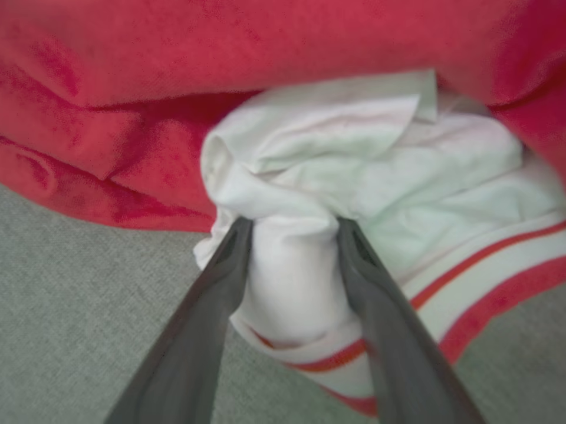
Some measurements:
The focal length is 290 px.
Query: Work out how far the point at (178, 229) is from the camera's viewpoint. Measure in centimeters.
Result: 11.0cm.
Query: Camera distance of the point at (304, 140), in centimeters?
Result: 8.8cm.
Query: Can you tell how far the point at (378, 318) is from the camera, in centimeters?
Result: 7.0cm.
Query: When you look at this photo, can you tell me which of the two, the point at (71, 329) or the point at (237, 131), is positioned farther away from the camera that took it?
Result: The point at (71, 329).
Query: distance camera the point at (295, 234)
Measure in centimeters.
Result: 9.0cm.
Query: I'd like the distance from the camera to the point at (145, 184). Measure in centimeters.
Result: 9.8cm.
